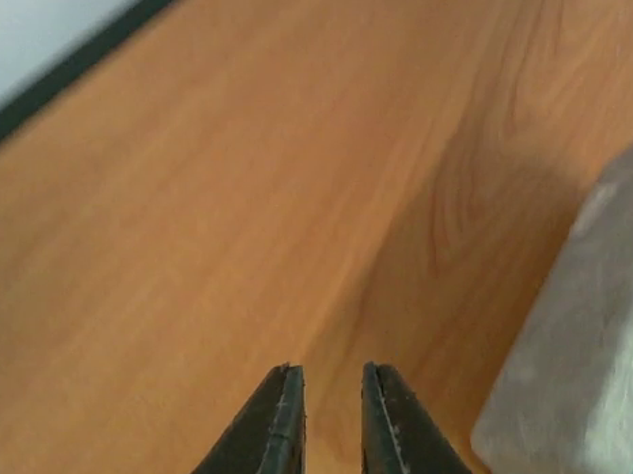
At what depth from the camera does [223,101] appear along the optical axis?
271 millimetres

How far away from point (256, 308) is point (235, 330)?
0.49 inches

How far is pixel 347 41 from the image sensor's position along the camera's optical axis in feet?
0.973

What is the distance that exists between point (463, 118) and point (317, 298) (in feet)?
0.428

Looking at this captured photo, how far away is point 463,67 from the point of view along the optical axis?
30.0 centimetres

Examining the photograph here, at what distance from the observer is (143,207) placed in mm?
244

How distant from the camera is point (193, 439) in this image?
0.686 ft

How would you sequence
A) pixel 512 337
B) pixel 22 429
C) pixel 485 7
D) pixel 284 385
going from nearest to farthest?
pixel 284 385 < pixel 22 429 < pixel 512 337 < pixel 485 7

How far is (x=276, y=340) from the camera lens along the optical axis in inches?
8.95

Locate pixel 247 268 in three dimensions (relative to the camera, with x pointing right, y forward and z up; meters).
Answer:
(-0.030, 0.238, -0.014)

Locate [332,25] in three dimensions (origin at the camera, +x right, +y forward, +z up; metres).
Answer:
(0.009, 0.300, 0.122)

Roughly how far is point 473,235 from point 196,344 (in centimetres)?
13.8

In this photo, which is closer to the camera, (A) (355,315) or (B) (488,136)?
(A) (355,315)

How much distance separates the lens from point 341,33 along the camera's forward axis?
0.980ft

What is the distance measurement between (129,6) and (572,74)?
26.5 centimetres

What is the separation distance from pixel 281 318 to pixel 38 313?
10.0cm

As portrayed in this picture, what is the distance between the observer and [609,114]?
29.8 centimetres

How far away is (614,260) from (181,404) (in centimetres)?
17.0

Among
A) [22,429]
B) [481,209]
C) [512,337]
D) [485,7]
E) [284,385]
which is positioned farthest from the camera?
[485,7]

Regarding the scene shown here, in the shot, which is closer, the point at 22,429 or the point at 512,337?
the point at 22,429

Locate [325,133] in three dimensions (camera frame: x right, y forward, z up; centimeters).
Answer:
(0.5, 27.1, 5.3)

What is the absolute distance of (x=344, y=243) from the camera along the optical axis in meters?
0.248
